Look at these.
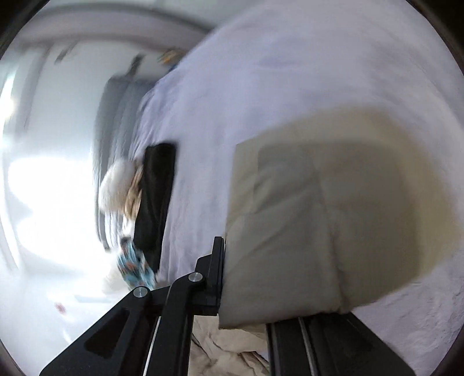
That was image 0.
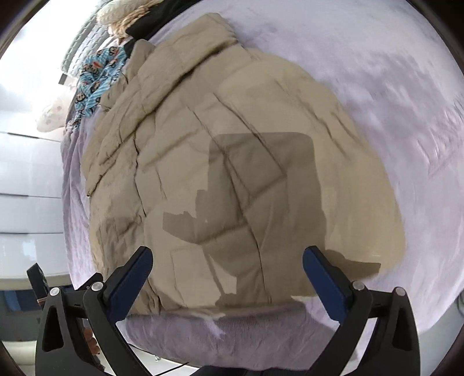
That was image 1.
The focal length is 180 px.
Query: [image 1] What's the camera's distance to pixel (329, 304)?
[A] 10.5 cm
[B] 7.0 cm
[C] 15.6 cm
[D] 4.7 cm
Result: [B]
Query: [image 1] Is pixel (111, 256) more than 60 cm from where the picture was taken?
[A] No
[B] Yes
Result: [A]
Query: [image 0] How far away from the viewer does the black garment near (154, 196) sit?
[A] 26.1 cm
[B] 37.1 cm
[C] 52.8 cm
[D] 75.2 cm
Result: [C]
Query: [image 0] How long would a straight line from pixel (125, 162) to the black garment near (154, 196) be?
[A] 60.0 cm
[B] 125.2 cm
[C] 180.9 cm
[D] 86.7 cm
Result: [A]
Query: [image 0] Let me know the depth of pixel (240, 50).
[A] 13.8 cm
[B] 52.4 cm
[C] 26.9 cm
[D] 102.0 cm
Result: [C]
